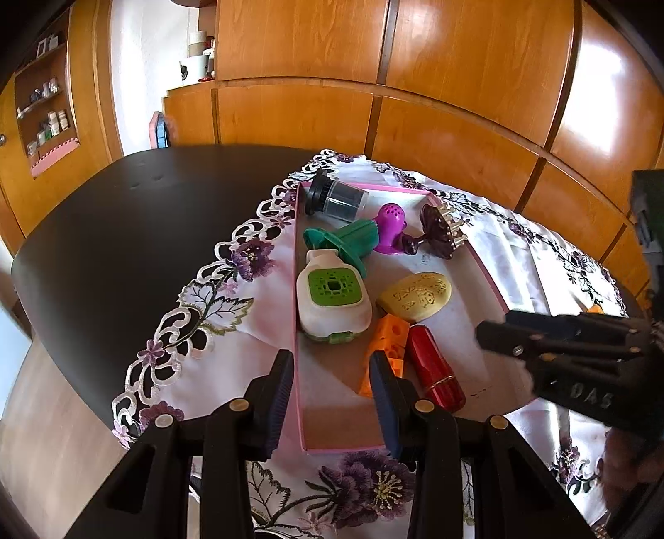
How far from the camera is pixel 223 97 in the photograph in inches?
17.43

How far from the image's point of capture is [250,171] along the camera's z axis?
1.311ft

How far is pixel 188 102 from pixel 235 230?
0.544 metres

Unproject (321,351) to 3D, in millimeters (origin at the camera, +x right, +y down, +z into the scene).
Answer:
(-6, 46, 188)

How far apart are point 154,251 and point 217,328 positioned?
15.7 centimetres

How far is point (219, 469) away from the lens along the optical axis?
0.048 meters

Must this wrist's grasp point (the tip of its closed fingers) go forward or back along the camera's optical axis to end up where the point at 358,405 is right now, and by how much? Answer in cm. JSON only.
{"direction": "forward", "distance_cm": 3.2}

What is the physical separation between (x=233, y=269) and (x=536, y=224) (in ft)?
1.966

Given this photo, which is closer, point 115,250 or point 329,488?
point 329,488

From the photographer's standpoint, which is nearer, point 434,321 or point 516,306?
point 434,321

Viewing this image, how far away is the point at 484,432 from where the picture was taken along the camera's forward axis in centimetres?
6.3

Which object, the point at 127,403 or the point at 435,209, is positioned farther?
the point at 435,209

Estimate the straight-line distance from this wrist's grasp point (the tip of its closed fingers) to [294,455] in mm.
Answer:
76

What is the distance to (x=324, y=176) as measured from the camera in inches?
10.70

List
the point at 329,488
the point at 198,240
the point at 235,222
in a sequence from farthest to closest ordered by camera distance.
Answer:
1. the point at 235,222
2. the point at 198,240
3. the point at 329,488

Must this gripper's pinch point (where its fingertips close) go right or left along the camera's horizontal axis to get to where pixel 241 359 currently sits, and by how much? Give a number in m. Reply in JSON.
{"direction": "left", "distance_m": 0.066}

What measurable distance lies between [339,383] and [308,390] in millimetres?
22

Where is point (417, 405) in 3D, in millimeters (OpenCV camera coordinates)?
(30, 39, 76)

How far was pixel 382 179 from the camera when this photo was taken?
1.305ft

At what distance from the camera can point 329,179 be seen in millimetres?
273

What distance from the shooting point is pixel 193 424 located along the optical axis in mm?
68

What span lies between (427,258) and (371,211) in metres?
0.099

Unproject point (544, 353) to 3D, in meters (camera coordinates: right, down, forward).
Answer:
(0.098, 0.029, 0.083)

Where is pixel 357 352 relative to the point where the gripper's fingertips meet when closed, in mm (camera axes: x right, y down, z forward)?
(21, 13, 60)

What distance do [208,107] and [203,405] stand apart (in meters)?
0.662

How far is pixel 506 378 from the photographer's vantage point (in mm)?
179

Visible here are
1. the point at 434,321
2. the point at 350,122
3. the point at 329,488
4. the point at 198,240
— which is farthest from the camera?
the point at 350,122
